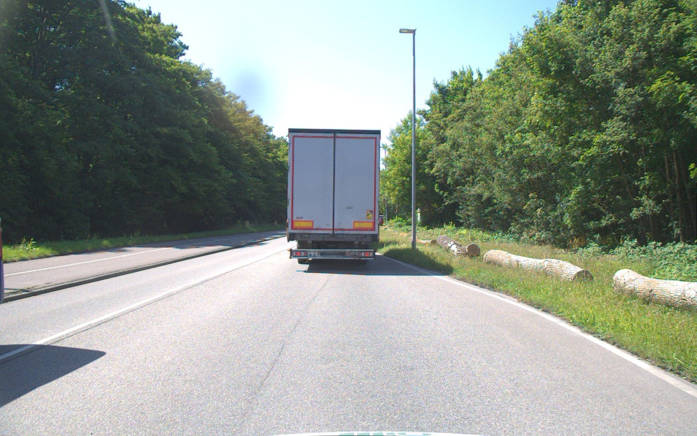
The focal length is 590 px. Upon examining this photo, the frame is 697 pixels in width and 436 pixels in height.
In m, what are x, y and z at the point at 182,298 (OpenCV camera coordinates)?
(-3.18, 1.48, 10.82)

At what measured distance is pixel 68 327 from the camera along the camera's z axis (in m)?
8.20

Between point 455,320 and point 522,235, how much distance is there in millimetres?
19047

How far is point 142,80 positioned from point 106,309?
2895cm

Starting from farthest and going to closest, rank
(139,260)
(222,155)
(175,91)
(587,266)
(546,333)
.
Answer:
(222,155)
(175,91)
(139,260)
(587,266)
(546,333)

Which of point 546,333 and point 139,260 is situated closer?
point 546,333

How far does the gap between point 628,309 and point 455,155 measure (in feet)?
97.8

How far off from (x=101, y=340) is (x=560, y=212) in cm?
1906

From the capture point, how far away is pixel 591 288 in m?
10.7

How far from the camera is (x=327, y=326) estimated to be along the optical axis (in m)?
8.22

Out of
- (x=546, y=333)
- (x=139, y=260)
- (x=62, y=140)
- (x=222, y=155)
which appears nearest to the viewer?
(x=546, y=333)

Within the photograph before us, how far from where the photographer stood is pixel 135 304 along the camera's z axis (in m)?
10.3

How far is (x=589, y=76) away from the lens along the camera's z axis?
20.3 m

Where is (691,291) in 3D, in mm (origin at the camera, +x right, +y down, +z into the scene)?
(4993, 1088, 8691)

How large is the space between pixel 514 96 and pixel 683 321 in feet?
74.8

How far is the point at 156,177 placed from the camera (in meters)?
39.0

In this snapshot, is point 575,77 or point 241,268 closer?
point 241,268

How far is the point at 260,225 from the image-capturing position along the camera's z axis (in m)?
65.8

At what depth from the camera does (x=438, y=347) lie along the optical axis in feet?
22.5

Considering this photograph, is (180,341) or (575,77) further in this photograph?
(575,77)

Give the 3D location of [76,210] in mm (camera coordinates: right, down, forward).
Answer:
(-16290, -191, 34388)

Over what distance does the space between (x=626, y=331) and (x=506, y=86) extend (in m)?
30.1

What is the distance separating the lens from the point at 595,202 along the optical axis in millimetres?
25382
